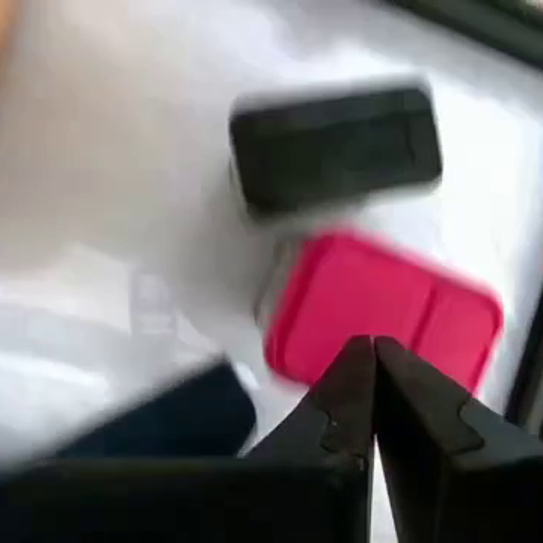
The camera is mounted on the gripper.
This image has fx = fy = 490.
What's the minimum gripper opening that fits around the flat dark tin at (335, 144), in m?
0.031 m
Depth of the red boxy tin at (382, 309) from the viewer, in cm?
14.4 cm
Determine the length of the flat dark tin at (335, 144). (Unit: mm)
59 mm
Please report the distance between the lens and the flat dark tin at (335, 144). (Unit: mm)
137 mm
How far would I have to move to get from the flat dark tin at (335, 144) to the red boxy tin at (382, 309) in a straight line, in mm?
49 mm
